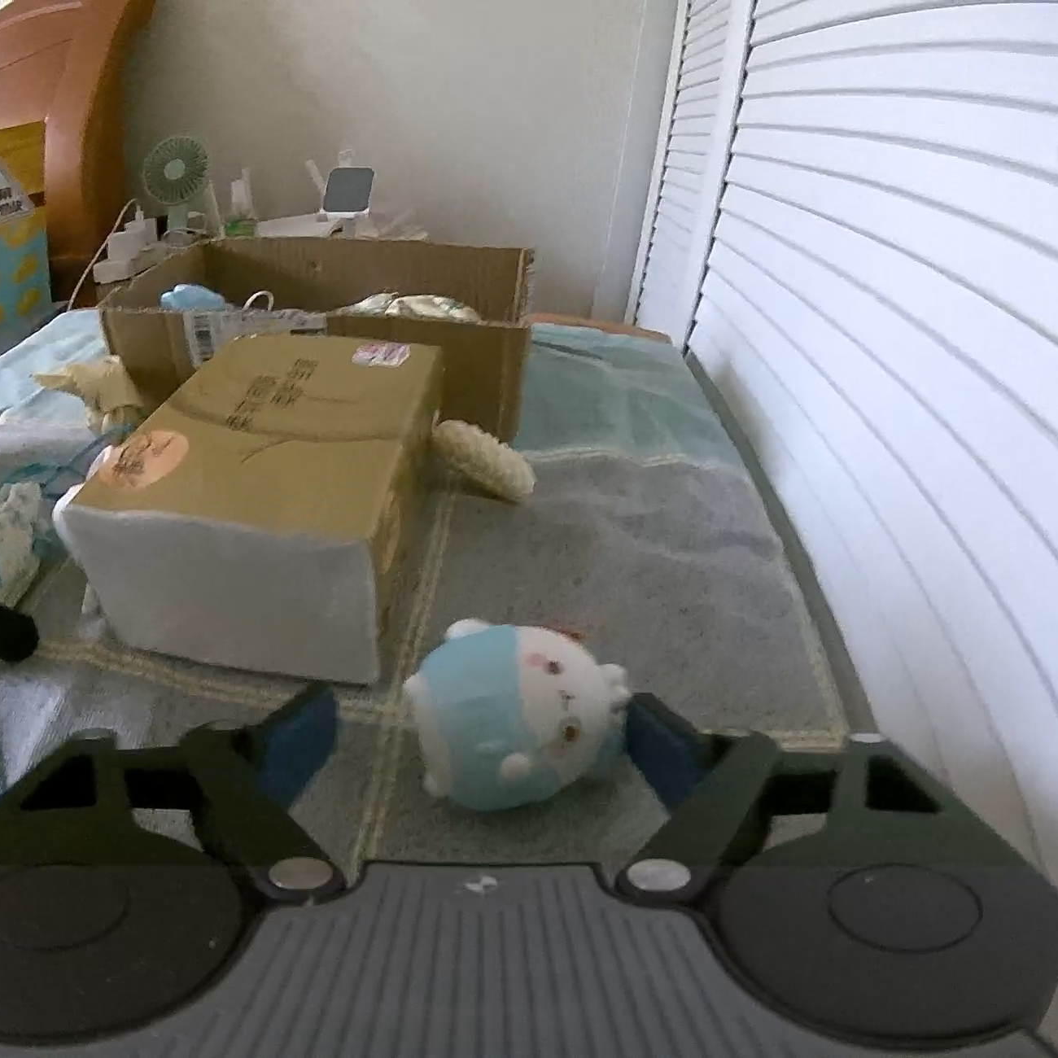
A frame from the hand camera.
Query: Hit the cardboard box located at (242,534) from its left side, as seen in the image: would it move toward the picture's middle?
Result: yes
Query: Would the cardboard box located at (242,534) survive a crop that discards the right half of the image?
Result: yes
